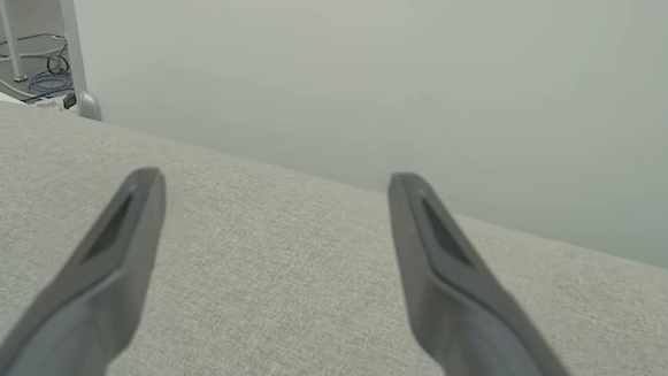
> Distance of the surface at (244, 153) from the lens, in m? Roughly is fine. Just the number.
0.77
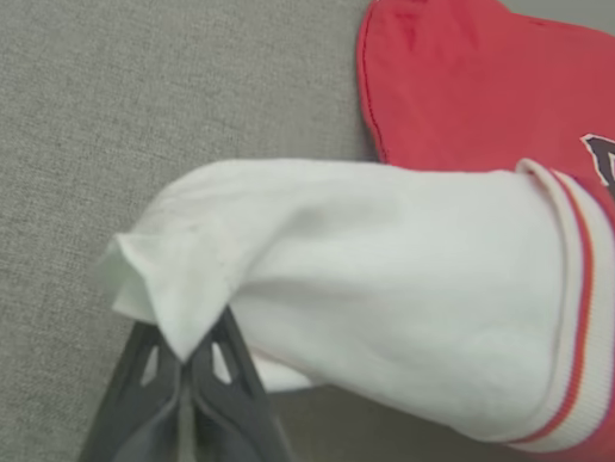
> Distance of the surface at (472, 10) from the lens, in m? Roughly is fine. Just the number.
0.37
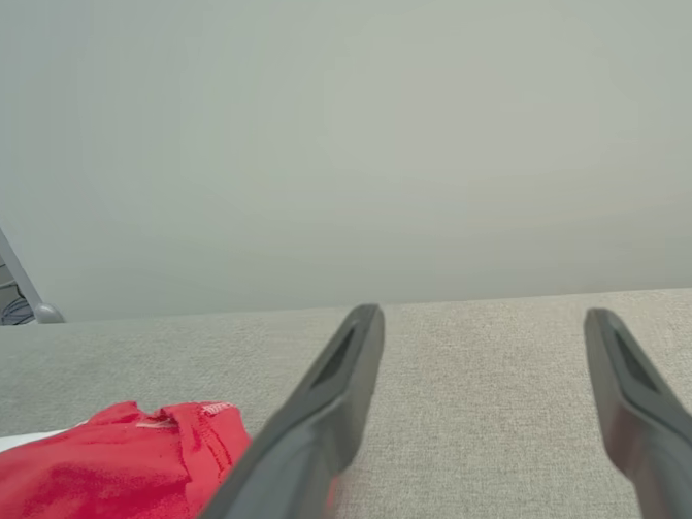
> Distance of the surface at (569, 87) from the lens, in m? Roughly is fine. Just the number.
0.53
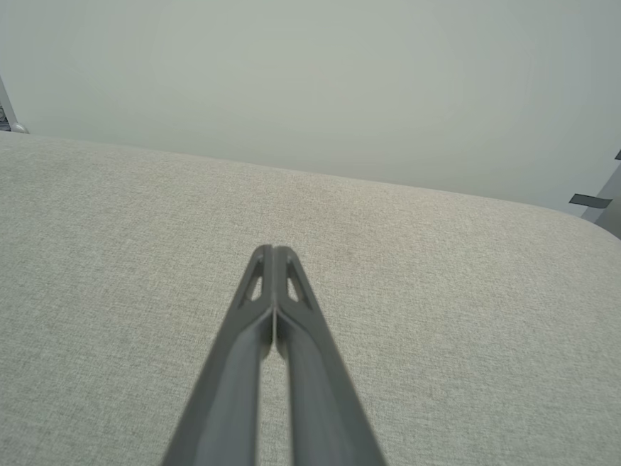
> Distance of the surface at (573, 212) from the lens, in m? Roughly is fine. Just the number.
0.69
